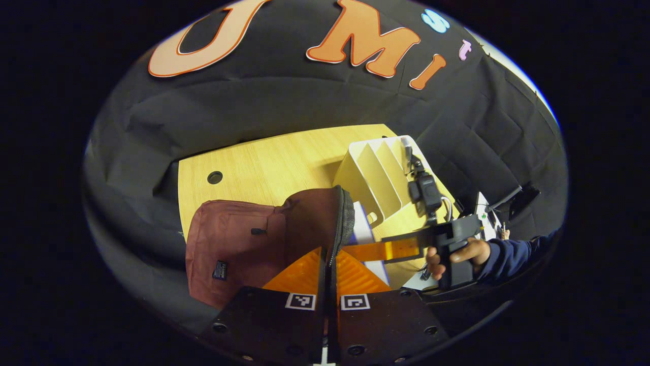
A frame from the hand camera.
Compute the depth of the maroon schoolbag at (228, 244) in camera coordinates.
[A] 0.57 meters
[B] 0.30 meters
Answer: [B]
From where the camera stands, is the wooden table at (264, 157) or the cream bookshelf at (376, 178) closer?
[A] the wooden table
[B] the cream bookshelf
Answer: [B]
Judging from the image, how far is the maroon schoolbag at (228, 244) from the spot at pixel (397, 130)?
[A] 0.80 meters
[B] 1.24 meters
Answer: [B]
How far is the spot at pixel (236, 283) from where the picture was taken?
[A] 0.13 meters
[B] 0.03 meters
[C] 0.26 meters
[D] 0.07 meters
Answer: [C]
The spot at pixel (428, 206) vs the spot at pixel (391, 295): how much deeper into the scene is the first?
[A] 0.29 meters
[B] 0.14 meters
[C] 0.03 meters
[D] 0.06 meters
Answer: [B]
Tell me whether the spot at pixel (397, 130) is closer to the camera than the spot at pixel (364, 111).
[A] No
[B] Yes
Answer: [A]
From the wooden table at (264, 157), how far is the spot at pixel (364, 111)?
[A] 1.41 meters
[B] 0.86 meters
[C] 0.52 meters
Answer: [C]
